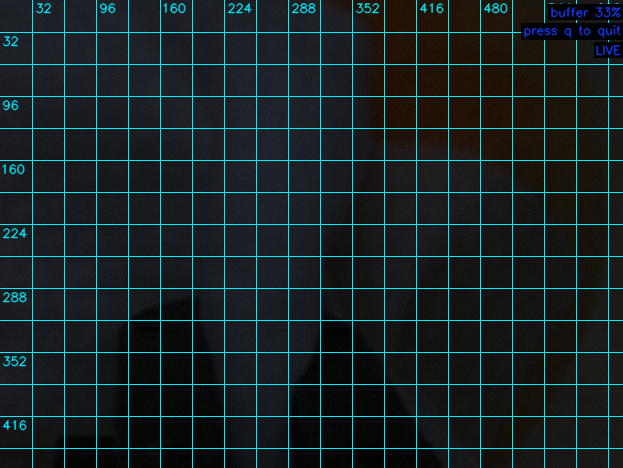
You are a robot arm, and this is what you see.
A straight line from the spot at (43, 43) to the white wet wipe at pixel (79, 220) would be 0.018 m long.
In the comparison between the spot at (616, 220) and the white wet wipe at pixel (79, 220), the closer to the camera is the white wet wipe at pixel (79, 220).
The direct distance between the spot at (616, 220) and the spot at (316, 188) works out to 0.167 m.
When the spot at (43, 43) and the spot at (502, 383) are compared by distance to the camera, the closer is the spot at (43, 43).
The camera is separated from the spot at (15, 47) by 0.098 m.
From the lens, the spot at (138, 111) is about 0.099 m away.
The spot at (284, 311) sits 0.091 m from the camera.
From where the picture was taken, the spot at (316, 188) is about 0.097 m away.
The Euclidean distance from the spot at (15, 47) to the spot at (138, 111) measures 0.014 m.
